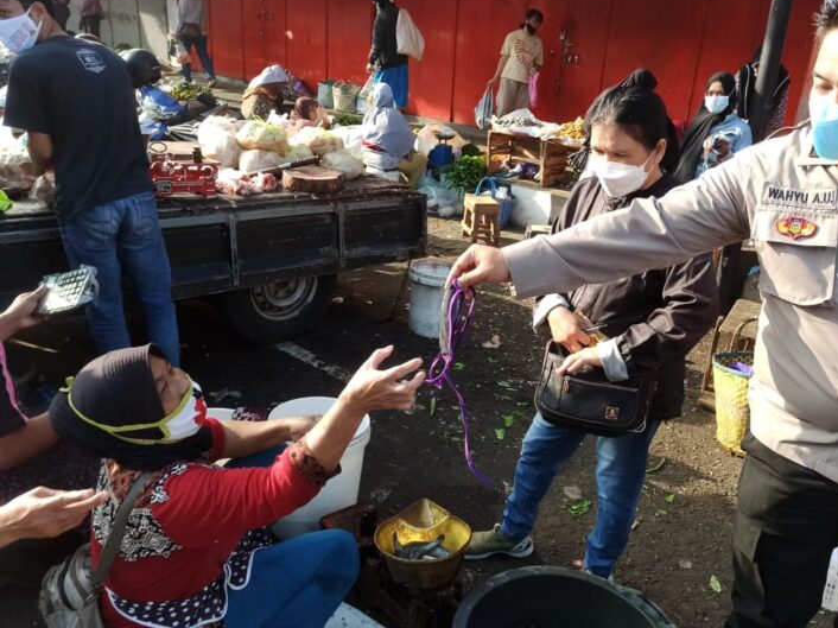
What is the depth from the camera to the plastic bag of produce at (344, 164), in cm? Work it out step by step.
Edge pixels: (325, 153), (363, 173)
Real span parallel to the image plane ≈ 34.6 cm
Span in the image = √((363 - 325)² + (173 - 153)²) = 43 px
Focal length ≈ 690 px
Distance = focal length × real span / span in the image = 690 × 34.6 / 43 = 555.2 cm
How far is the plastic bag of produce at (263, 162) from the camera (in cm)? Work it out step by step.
Edge pixels: (238, 158), (283, 159)
Real span parallel to the image plane ≈ 33.9 cm
Span in the image = √((283 - 238)² + (159 - 158)²) = 45 px
Distance = focal length × real span / span in the image = 690 × 33.9 / 45 = 519.8 cm
